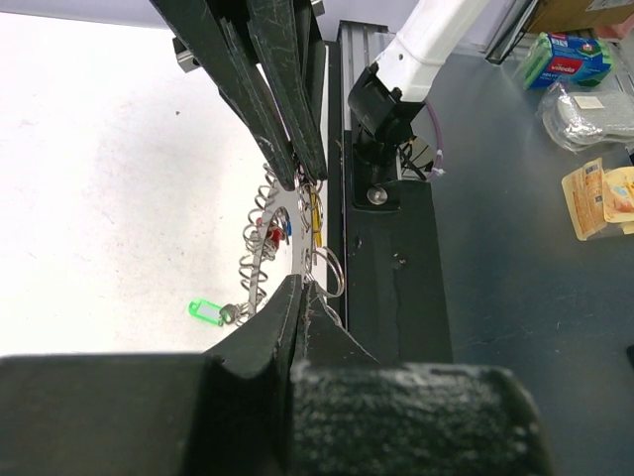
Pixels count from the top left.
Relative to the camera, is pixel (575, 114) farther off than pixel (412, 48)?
yep
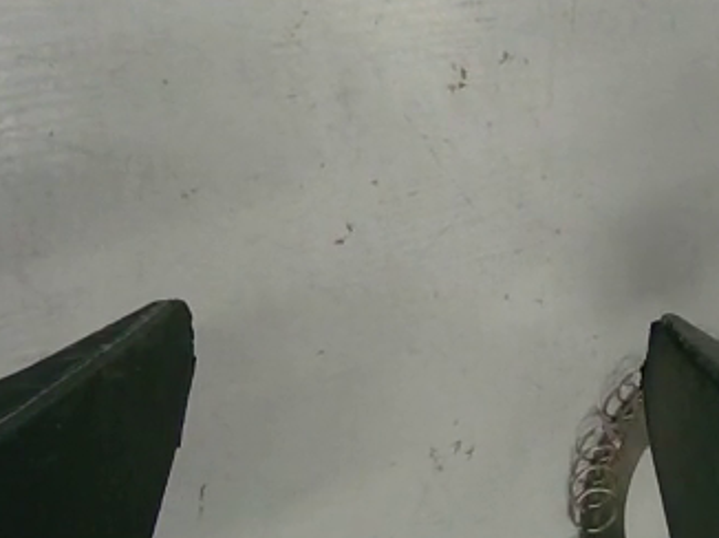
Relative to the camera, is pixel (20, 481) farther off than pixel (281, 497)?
nope
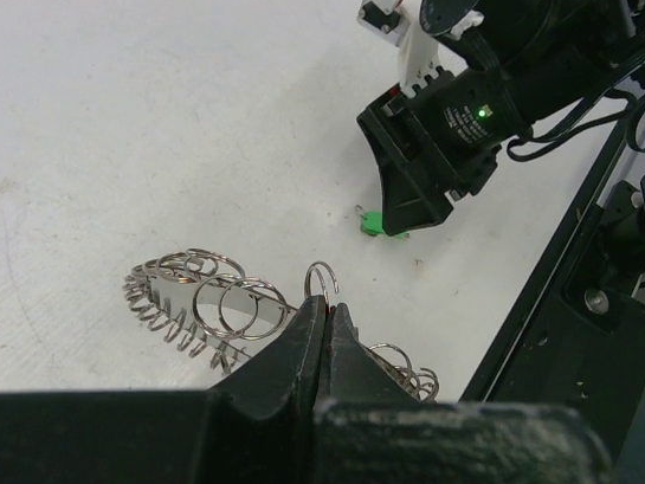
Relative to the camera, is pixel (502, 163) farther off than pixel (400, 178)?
yep
